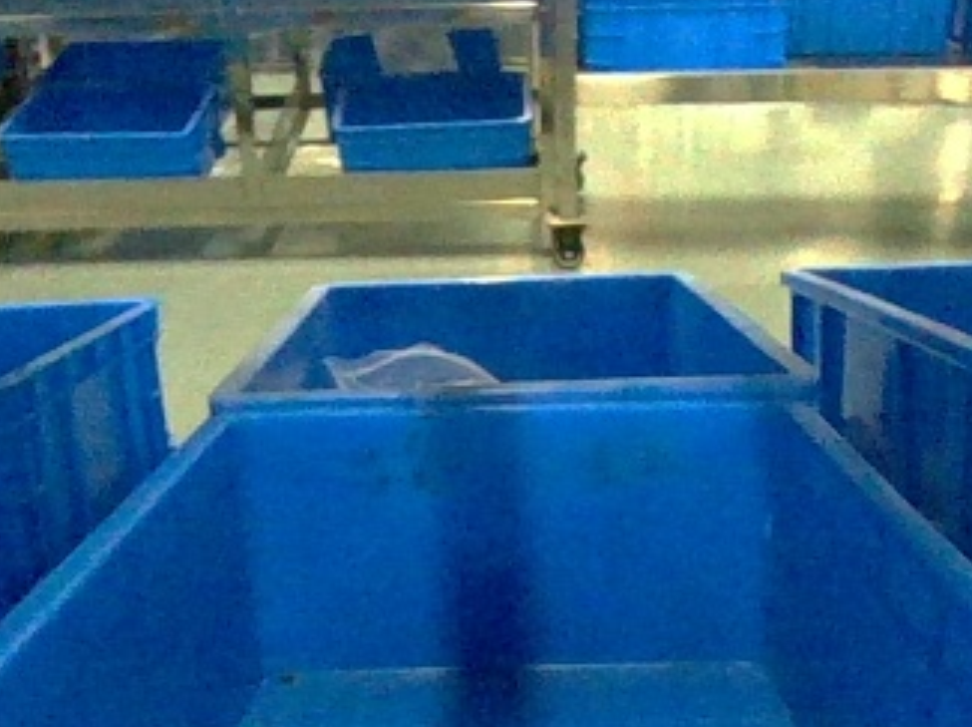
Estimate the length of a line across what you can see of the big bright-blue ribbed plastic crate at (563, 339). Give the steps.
True size ≈ 35.6 cm
Opposite edges: (260, 344), (766, 336)
Size in pixels = √((766 - 260)² + (344 - 336)²) = 506 px
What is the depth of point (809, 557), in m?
0.601
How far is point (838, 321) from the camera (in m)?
0.998
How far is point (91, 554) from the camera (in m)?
0.458
